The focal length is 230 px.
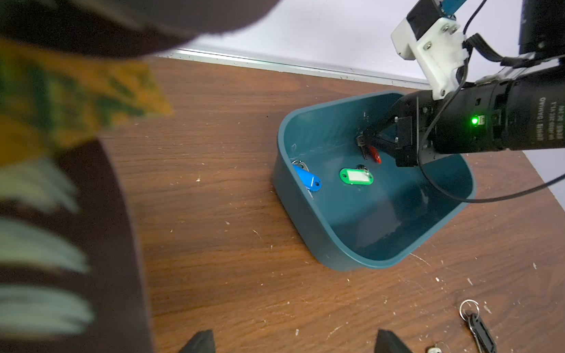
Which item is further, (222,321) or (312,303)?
(312,303)

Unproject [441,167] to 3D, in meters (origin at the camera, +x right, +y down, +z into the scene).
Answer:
(0.226, -0.010, 0.322)

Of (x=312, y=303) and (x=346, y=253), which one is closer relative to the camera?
(x=346, y=253)

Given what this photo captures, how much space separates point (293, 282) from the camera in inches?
8.61

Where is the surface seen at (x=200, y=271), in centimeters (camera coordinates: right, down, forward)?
(-7.2, 8.0, 19.9)

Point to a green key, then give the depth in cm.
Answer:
[356,177], 30.7 cm

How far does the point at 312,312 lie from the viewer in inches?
8.25

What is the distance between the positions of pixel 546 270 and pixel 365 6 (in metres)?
0.504

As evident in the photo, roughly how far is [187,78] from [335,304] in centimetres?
31.0

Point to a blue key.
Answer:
(307,179)

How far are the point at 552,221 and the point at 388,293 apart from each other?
0.474 meters

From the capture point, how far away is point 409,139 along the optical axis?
230mm

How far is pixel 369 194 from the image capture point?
307mm

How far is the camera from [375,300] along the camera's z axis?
0.769 feet

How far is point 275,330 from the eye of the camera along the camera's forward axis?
0.192 metres

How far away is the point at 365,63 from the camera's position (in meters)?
0.468

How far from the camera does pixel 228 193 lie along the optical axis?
24.7 cm

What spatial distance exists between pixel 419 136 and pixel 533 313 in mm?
326

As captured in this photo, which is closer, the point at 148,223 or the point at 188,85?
the point at 148,223
